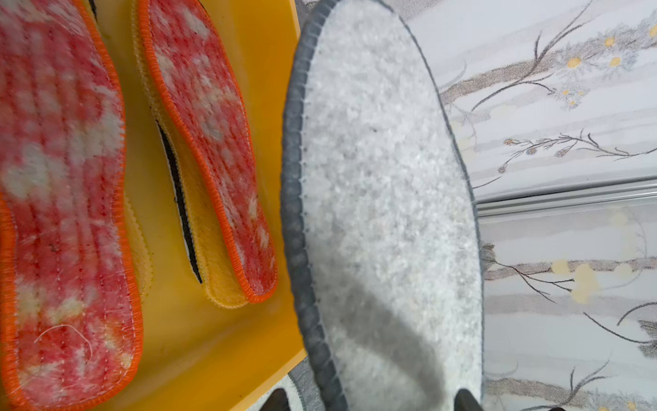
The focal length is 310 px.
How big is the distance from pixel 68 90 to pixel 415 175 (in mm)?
189

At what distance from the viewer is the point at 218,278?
251 millimetres

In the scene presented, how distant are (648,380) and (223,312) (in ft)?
2.628

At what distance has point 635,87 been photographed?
1.572 ft

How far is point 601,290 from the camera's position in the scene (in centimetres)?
61.5

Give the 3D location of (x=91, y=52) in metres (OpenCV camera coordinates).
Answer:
(-0.128, -0.078, 0.202)

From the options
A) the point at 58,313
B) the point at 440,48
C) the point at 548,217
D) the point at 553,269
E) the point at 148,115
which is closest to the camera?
the point at 58,313

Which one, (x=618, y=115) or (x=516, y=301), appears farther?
(x=516, y=301)

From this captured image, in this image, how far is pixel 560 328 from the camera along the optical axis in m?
0.636

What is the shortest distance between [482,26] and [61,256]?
1.750ft

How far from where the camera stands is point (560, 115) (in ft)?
1.833

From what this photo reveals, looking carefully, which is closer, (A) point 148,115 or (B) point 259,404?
(A) point 148,115

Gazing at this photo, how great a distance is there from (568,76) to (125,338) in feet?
2.183

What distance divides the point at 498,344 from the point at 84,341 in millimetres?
798

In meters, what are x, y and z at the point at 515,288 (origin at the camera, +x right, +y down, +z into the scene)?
(0.480, 0.198, 0.727)

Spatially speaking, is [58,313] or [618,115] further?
[618,115]

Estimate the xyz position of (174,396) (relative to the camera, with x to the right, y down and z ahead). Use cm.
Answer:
(-9.8, 11.7, 21.2)

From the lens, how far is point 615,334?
57.0 cm

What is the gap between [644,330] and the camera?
0.543 meters

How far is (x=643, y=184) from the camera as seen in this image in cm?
63.4

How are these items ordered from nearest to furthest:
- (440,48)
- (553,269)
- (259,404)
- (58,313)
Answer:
(58,313) → (259,404) → (440,48) → (553,269)

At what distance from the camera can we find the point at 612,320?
0.582m

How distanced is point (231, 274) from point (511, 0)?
48.6cm
